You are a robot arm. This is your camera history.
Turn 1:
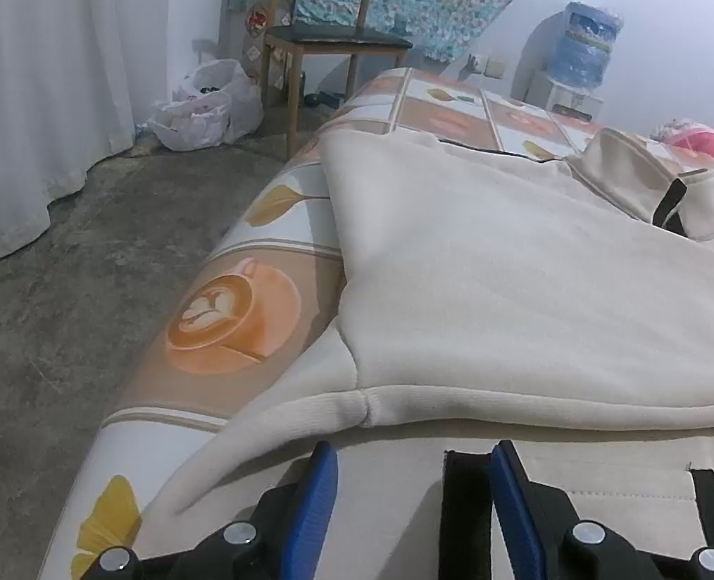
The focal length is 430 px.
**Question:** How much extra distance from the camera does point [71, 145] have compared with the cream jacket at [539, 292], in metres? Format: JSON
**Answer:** {"estimate_m": 0.873}

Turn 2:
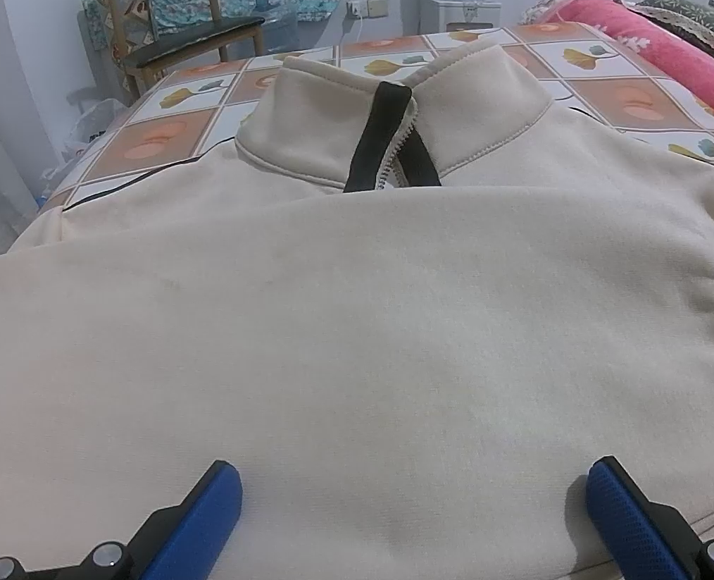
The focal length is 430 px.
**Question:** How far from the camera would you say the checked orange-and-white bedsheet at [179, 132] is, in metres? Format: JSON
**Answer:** {"estimate_m": 0.313}

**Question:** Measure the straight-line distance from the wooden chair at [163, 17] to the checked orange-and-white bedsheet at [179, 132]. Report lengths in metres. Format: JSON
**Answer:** {"estimate_m": 1.638}

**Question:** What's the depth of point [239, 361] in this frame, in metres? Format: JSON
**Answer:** {"estimate_m": 0.134}

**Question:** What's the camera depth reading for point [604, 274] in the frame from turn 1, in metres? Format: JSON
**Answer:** {"estimate_m": 0.200}

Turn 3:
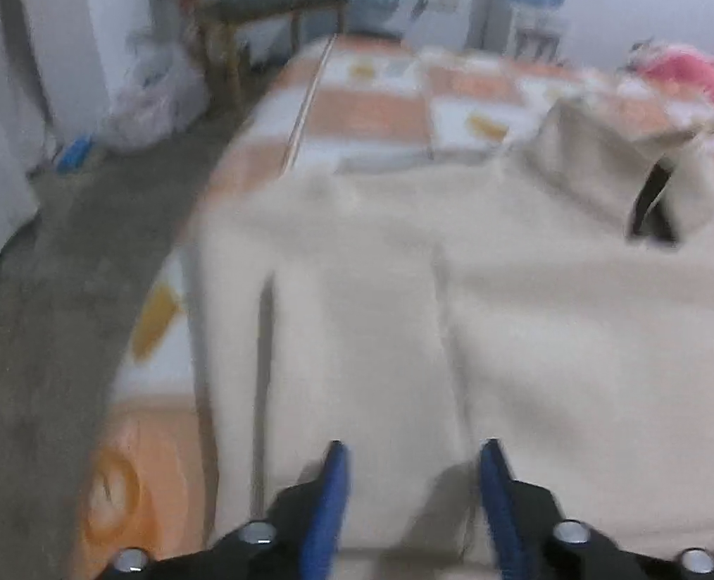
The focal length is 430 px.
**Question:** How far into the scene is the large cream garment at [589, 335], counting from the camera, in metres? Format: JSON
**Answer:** {"estimate_m": 0.163}

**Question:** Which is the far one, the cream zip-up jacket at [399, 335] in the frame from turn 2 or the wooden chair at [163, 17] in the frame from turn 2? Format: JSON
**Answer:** {"estimate": "wooden chair"}

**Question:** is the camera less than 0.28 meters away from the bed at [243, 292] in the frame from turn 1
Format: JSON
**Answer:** {"estimate": true}

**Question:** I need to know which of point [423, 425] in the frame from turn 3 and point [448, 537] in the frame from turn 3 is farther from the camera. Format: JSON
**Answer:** {"estimate": "point [423, 425] in the frame from turn 3"}

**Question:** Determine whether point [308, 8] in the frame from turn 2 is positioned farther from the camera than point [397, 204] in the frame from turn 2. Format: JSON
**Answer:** {"estimate": true}

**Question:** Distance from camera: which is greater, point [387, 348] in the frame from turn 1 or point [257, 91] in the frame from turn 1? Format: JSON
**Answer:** {"estimate": "point [257, 91] in the frame from turn 1"}

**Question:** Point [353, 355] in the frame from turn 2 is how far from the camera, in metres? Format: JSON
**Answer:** {"estimate_m": 0.130}

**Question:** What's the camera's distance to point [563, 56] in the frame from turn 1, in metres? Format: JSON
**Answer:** {"estimate_m": 1.517}

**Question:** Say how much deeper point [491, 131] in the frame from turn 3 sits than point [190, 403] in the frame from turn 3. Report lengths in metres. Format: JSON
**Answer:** {"estimate_m": 0.156}

